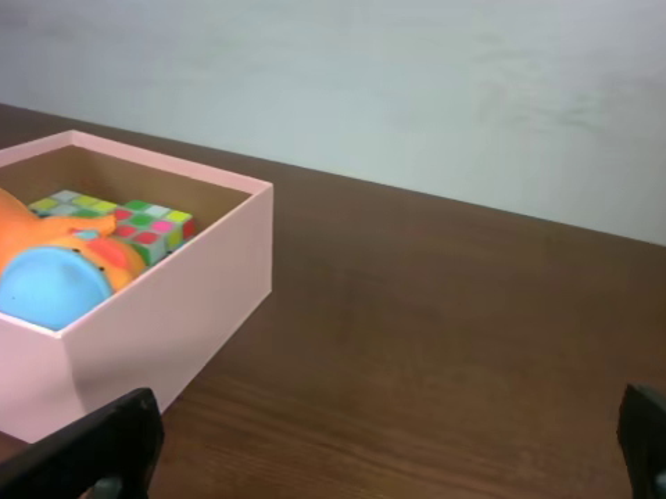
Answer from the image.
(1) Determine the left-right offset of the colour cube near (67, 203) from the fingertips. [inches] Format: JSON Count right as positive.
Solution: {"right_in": -10.0}
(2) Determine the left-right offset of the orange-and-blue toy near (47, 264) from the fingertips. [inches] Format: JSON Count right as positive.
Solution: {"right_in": -6.1}
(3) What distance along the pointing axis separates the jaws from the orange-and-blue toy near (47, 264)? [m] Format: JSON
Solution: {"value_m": 0.112}
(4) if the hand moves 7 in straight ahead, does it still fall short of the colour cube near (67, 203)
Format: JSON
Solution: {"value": true}
